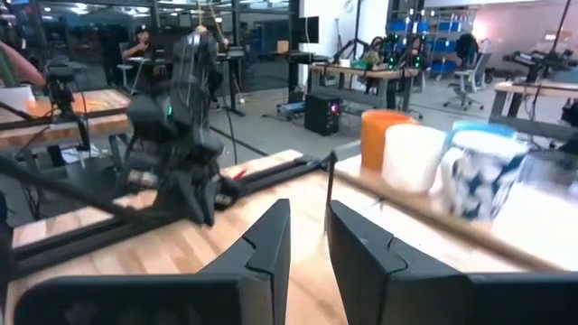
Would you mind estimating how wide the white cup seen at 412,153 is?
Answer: 7.8 cm
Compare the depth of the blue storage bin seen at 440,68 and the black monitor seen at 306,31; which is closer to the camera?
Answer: the black monitor
